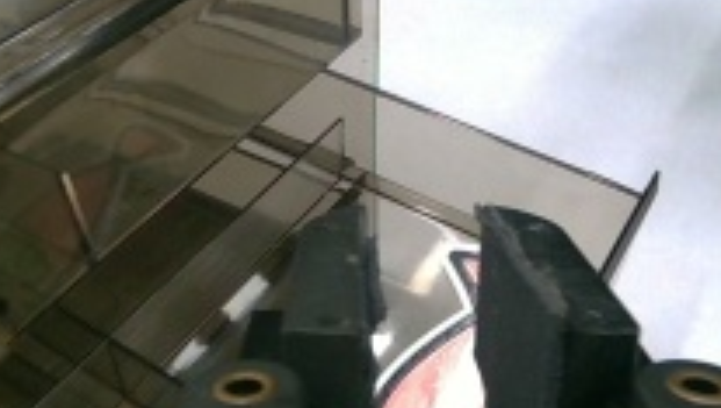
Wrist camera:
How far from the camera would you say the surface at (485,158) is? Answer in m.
0.151 m
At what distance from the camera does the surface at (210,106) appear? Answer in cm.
12.3 cm
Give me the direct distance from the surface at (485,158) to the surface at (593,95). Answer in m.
0.140 m
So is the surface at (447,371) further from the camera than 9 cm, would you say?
yep
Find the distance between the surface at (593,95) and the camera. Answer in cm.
27.4 cm
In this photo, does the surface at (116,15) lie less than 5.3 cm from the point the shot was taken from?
nope
